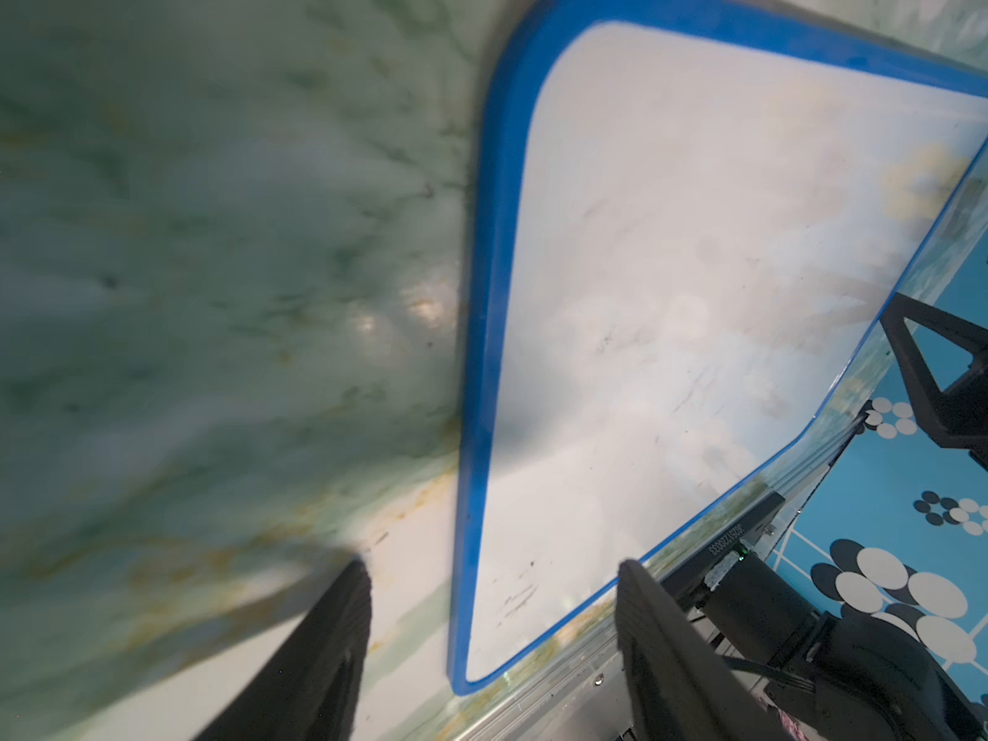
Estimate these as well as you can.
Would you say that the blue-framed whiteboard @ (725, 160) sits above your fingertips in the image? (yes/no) Yes.
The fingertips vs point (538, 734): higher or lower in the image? Higher.
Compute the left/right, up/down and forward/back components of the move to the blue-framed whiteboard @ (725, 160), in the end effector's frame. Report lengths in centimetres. 5.3 centimetres right, 8.1 centimetres up, 3.7 centimetres forward.
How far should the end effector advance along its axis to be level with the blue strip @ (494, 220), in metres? Around 0.006 metres.
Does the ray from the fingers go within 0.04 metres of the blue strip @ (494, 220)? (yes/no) No.
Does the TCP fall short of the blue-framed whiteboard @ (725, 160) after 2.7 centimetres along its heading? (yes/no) Yes.
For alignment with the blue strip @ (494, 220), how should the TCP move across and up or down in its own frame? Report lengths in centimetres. 0.2 centimetres right, 7.5 centimetres up.
